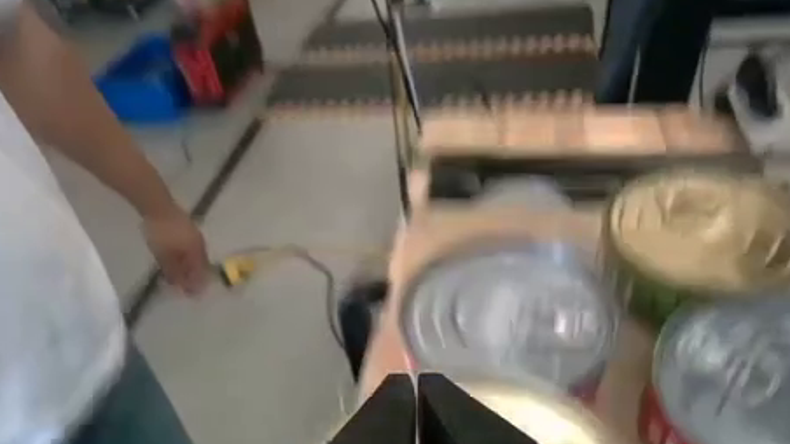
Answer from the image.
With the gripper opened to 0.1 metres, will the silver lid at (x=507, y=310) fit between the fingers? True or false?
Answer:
true
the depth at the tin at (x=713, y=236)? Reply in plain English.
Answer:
It's about 0.231 metres away.
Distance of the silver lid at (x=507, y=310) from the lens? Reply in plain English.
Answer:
Its depth is about 0.221 metres.
